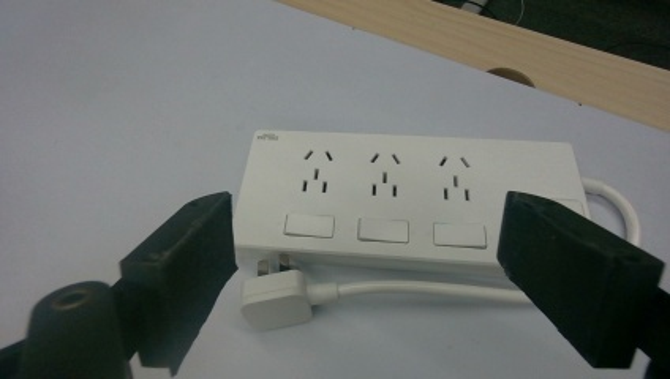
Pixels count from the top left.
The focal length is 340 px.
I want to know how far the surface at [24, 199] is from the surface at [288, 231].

~21.4 centimeters

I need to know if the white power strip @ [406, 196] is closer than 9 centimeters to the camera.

No.

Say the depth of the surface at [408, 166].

Close to 22.0 centimeters.

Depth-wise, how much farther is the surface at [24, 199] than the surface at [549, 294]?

The surface at [24, 199] is 17.9 centimeters farther back.

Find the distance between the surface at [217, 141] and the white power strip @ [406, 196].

15.6 centimeters or so.

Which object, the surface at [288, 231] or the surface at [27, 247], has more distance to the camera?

the surface at [27, 247]

